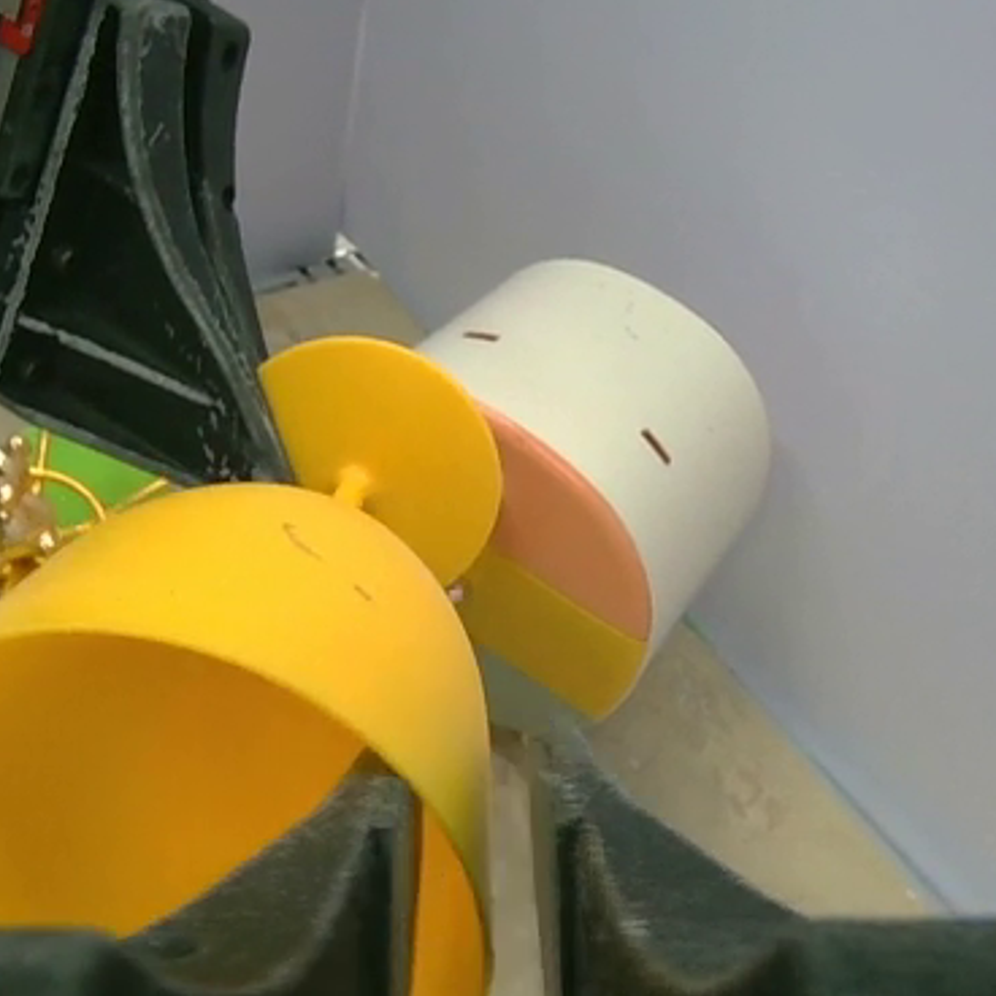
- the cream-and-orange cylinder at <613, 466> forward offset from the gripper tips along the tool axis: 31.5 cm
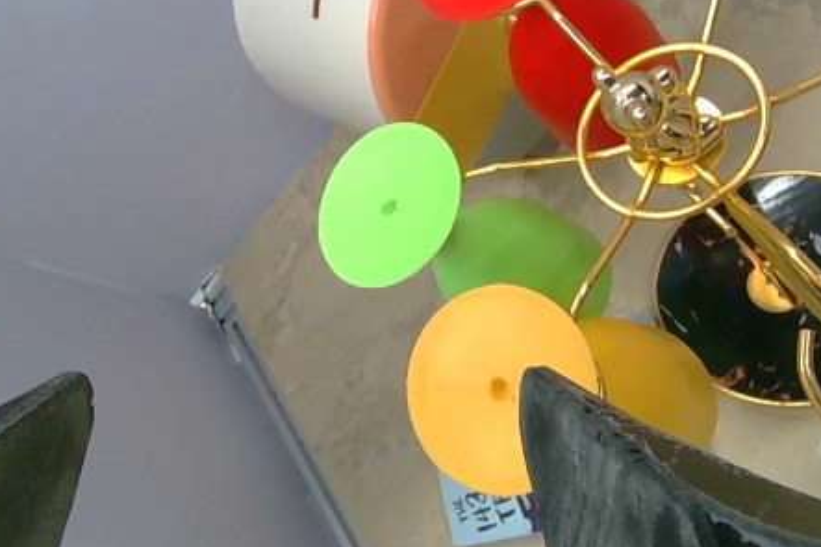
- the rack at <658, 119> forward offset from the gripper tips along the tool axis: 10.8 cm
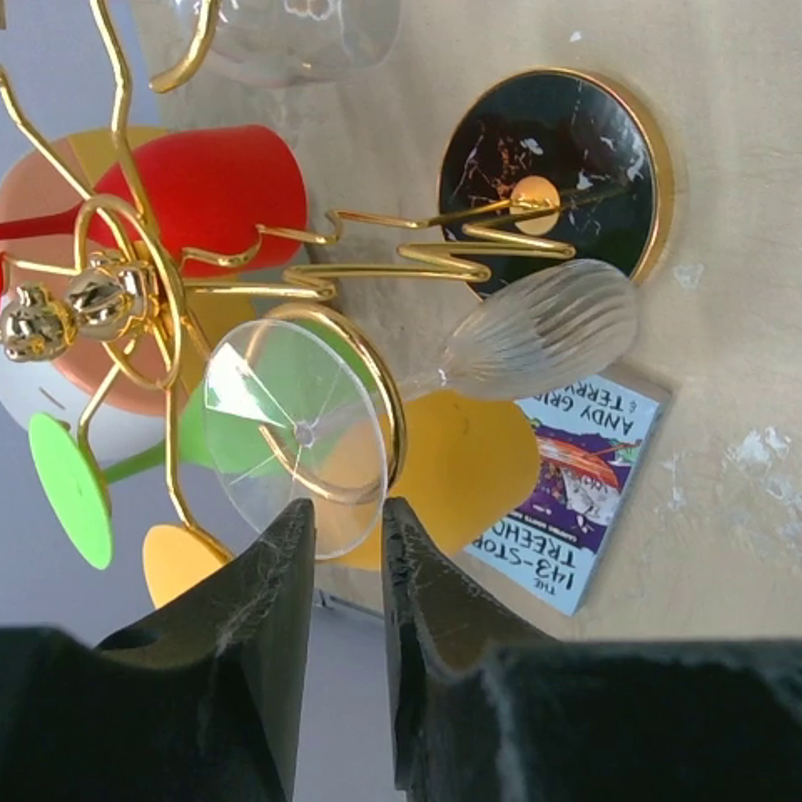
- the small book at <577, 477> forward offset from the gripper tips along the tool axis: 18.5 cm
